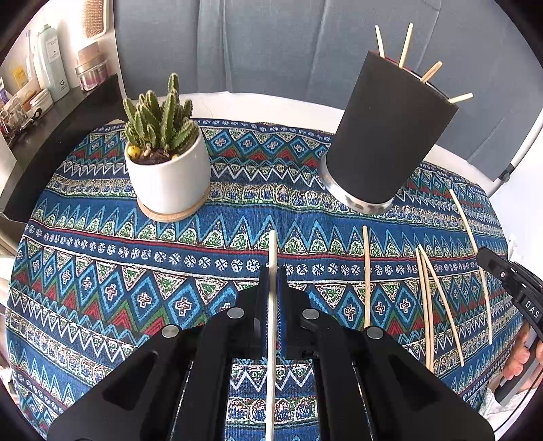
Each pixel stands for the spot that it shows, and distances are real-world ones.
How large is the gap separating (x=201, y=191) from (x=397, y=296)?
0.744 feet

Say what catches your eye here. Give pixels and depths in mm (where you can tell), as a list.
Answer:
- holder (384, 136): 160 mm
- cactus (170, 176): 144 mm
- dark shelf (51, 136)
- pale wooden chopstick (272, 249): 136 mm

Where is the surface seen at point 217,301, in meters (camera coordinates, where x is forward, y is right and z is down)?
(0.159, -0.044, 0.066)

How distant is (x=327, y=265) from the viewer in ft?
0.615

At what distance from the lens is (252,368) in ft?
0.436

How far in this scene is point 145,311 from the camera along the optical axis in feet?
0.467

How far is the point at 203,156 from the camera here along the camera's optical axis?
16.6 cm

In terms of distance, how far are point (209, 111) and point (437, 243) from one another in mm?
440

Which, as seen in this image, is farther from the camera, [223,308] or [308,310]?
[223,308]

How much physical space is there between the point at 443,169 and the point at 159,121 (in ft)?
1.744

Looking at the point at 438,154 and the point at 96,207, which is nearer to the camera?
the point at 96,207

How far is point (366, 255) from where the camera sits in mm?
199

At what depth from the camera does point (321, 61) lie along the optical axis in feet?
0.916

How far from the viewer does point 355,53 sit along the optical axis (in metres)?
0.253

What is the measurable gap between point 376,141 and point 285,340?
0.600 feet

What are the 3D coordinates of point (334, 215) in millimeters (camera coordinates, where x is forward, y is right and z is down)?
(224, 70, -6)

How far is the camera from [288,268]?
185mm
